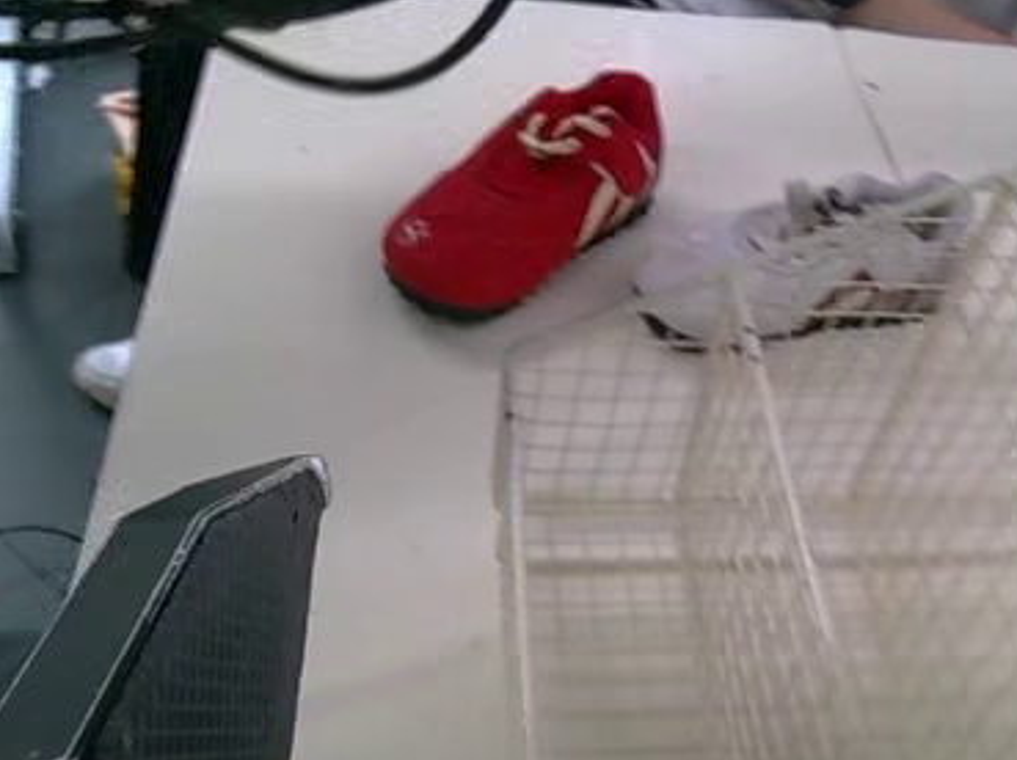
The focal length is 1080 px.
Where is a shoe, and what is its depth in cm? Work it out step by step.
Position in the image: (563, 174)
Edges: (398, 291), (657, 108)
Span in pixels = √((657 - 398)² + (291 - 108)²) = 317 px
Physical span ≈ 15.2 cm
Depth = focal length · physical span / span in pixels = 1080 · 15.2 / 317 = 51.8 cm
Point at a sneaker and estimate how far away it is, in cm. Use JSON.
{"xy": [97, 364], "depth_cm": 124.4}
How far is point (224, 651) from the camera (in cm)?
7.7
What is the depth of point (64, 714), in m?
0.06
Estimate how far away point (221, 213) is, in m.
0.50
